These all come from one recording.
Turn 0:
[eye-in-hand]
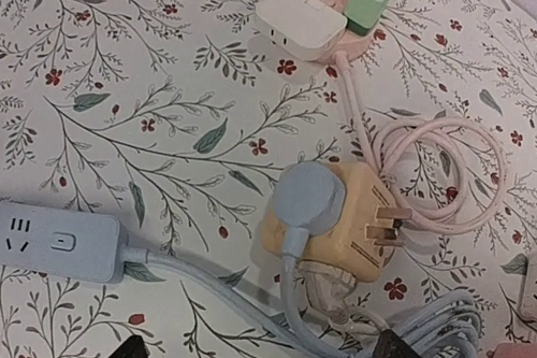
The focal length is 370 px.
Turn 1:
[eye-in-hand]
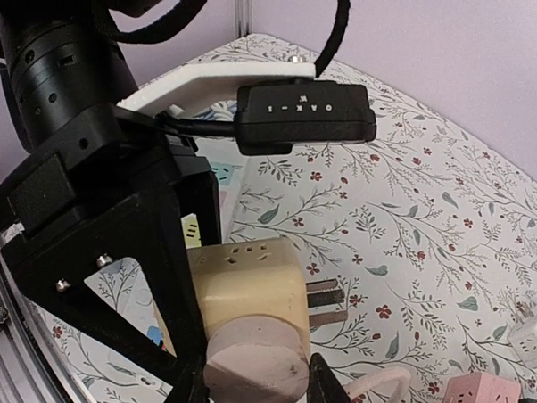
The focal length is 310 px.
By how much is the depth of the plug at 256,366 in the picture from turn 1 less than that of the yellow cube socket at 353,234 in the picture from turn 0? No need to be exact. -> 4 inches.
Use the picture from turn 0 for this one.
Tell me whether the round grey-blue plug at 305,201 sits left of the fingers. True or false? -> False.
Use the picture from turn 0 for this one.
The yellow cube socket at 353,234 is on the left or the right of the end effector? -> Right.
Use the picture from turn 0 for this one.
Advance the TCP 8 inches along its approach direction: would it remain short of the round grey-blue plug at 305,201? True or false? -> False.
